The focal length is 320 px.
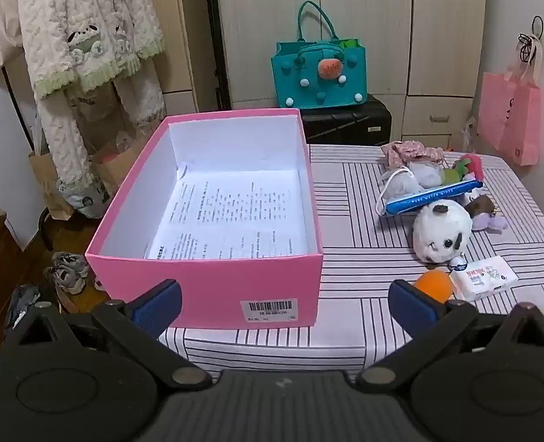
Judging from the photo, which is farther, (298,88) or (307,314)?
(298,88)

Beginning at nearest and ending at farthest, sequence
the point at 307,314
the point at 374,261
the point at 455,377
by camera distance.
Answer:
1. the point at 455,377
2. the point at 307,314
3. the point at 374,261

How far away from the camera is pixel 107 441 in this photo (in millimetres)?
40

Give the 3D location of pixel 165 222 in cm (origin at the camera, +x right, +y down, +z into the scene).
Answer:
(-15.0, 0.2, 43.9)

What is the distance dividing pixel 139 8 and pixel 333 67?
0.706 m

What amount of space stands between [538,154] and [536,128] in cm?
8.9

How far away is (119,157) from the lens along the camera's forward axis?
1.036m

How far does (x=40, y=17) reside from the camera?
0.549 metres

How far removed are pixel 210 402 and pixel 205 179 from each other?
479 millimetres

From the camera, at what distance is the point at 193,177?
0.516m

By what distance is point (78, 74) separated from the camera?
74.3 centimetres

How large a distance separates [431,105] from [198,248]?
3.979ft

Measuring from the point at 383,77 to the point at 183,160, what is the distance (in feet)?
3.124

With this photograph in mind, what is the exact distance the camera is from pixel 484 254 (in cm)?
35.9

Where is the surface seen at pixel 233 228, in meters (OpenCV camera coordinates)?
(-0.051, 0.009, 0.425)

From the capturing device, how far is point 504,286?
0.300 meters

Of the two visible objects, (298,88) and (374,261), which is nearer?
(374,261)

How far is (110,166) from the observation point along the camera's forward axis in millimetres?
1038

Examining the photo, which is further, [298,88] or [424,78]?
[424,78]

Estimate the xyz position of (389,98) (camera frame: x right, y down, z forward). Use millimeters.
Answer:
(470, -488, 1171)

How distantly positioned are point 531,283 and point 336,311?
26.5 cm

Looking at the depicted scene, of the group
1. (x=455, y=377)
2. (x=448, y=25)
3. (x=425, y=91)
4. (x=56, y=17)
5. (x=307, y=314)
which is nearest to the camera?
(x=455, y=377)

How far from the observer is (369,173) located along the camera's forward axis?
1.671 feet
